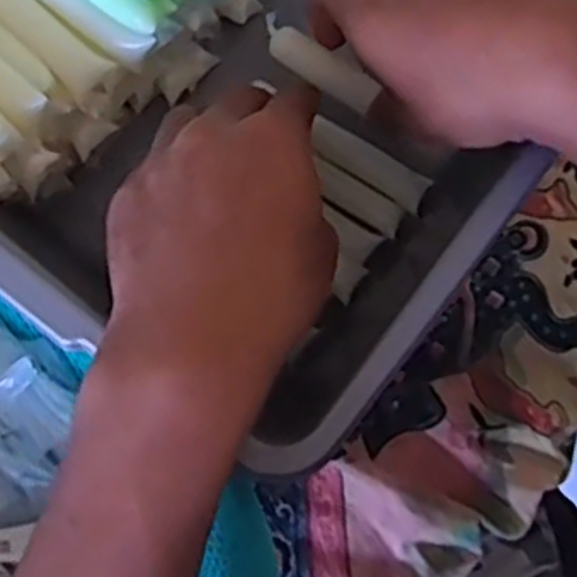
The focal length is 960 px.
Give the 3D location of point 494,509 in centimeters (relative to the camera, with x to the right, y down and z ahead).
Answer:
(9.7, 10.4, 46.7)

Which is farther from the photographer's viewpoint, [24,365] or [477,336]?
[477,336]

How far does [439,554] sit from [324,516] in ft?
0.19

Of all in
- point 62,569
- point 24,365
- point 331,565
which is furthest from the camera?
point 331,565

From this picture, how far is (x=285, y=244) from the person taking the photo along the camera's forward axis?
1.066 feet

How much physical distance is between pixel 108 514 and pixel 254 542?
97 mm

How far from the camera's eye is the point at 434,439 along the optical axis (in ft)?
1.53

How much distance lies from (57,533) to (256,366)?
0.08 meters

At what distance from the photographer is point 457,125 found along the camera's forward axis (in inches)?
13.87

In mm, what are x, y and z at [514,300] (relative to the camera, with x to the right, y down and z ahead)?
(112, 5, 481)

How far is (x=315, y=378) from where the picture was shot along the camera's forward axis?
468 millimetres

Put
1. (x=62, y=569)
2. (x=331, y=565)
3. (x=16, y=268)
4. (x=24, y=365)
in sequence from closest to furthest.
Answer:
(x=62, y=569) < (x=16, y=268) < (x=24, y=365) < (x=331, y=565)

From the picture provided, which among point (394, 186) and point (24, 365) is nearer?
point (24, 365)

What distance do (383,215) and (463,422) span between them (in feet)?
0.35

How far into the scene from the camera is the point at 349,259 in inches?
18.63

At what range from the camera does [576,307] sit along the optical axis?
1.574 feet

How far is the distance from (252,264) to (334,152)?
172 mm

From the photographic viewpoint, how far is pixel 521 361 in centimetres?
48.2

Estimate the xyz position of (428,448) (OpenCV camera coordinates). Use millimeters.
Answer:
(66, 76, 467)

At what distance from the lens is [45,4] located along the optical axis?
0.40 metres

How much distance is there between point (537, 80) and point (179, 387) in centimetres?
15.6

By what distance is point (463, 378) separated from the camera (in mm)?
476

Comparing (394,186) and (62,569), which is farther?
(394,186)
